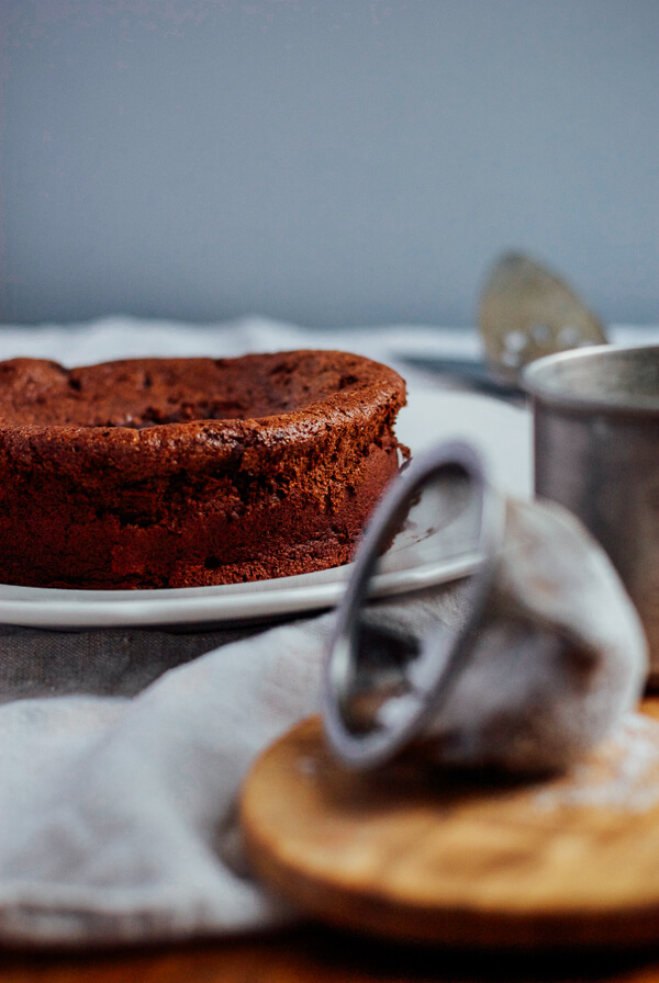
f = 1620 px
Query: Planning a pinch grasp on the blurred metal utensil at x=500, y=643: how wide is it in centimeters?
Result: 7.5 cm
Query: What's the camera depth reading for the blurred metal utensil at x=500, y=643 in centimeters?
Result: 36.6 cm
